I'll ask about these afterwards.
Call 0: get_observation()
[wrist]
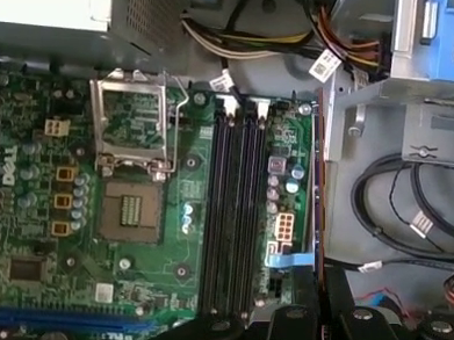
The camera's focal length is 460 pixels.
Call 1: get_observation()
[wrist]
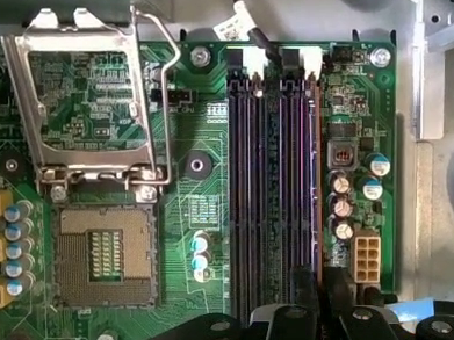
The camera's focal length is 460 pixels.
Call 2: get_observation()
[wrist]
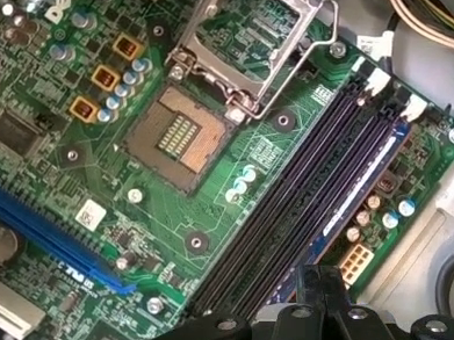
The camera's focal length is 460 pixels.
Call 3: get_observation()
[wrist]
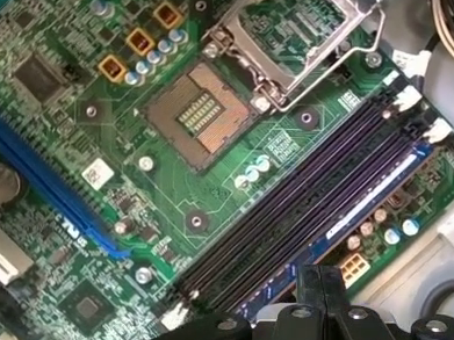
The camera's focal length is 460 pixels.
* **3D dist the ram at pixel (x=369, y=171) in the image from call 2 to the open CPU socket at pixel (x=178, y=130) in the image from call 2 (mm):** 94
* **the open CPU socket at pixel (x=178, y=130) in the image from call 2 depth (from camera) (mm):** 225
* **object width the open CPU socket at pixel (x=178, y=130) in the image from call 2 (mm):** 40
